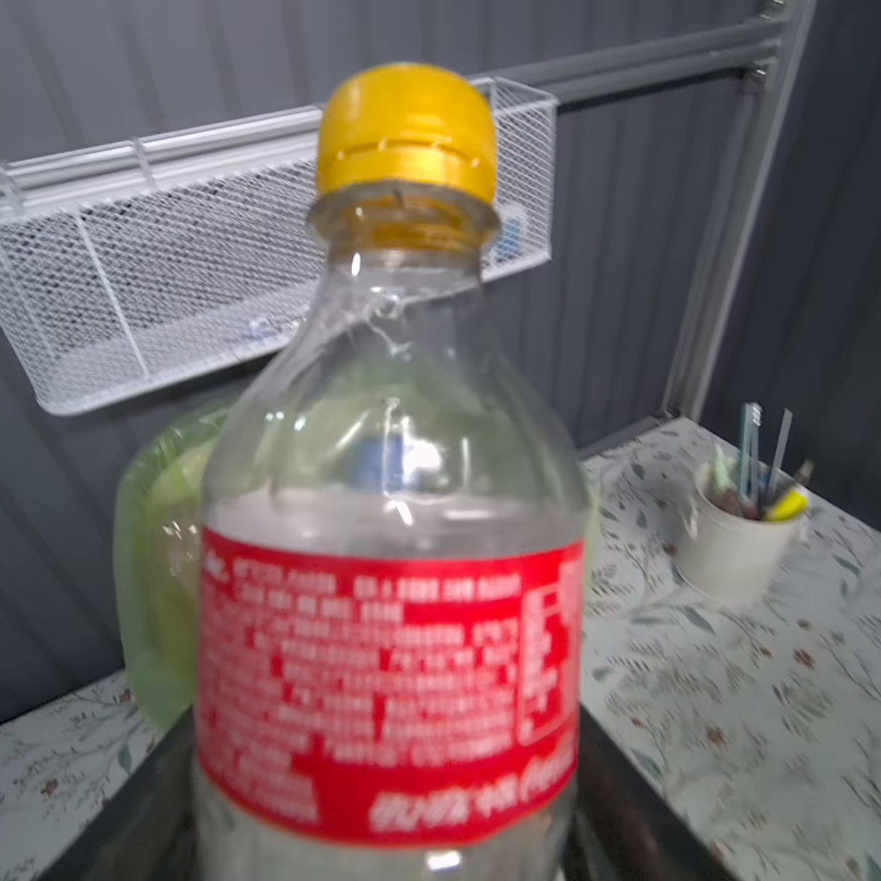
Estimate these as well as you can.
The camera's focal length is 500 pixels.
Looking at this frame, how far are the fingertips from the bottle?
A. 1.7 in B. 3.8 in
-> A
